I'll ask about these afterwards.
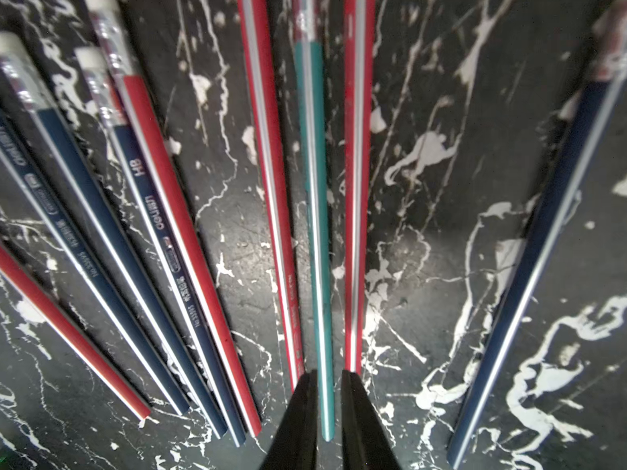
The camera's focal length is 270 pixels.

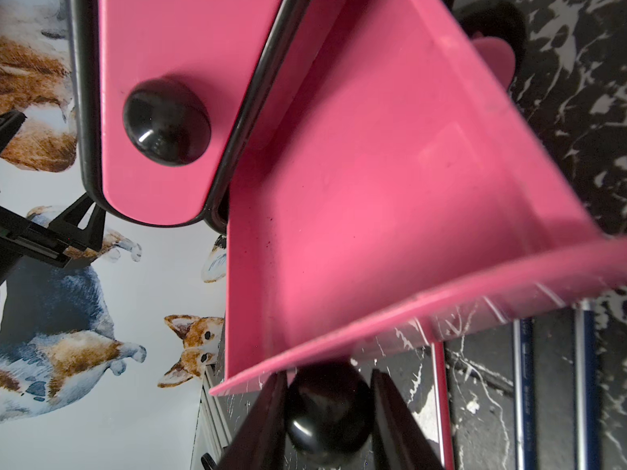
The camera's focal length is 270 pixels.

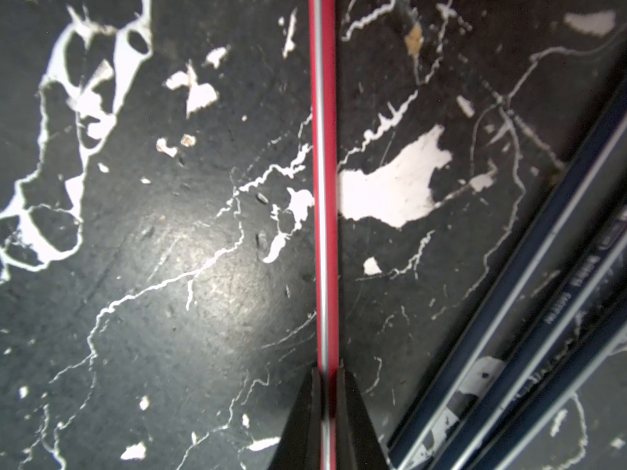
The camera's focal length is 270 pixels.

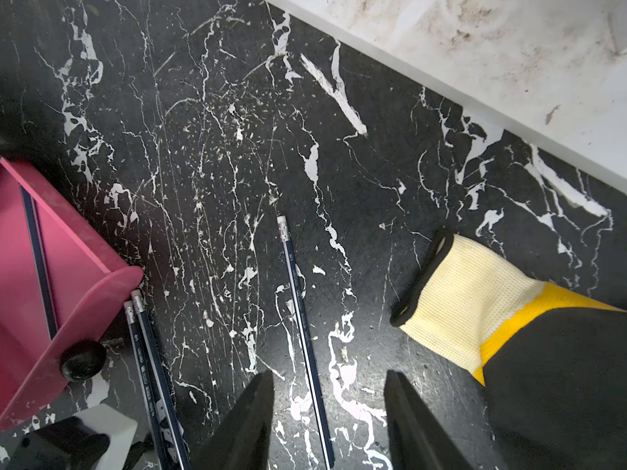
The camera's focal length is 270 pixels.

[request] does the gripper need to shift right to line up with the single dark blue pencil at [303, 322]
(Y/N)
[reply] N
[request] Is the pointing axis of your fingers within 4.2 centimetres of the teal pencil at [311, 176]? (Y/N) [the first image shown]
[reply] N
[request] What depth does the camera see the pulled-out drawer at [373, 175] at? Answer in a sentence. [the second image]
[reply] The pulled-out drawer at [373, 175] has a depth from the camera of 11.6 centimetres.
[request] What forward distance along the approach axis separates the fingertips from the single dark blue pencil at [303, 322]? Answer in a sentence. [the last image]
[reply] In the gripper's forward direction, the gap from the tips to the single dark blue pencil at [303, 322] measures 9.9 centimetres.
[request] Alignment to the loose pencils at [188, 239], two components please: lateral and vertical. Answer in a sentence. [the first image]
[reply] The horizontal and vertical correction to target the loose pencils at [188, 239] is 5.4 centimetres to the left and 4.1 centimetres up.
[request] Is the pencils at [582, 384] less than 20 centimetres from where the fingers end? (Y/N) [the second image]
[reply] Y
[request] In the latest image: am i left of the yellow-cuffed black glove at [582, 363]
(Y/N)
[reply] Y
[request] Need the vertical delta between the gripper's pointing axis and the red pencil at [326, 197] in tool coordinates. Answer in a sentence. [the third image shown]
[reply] Relative to where the jaws point in the wrist view, the red pencil at [326, 197] is 6.0 centimetres up.
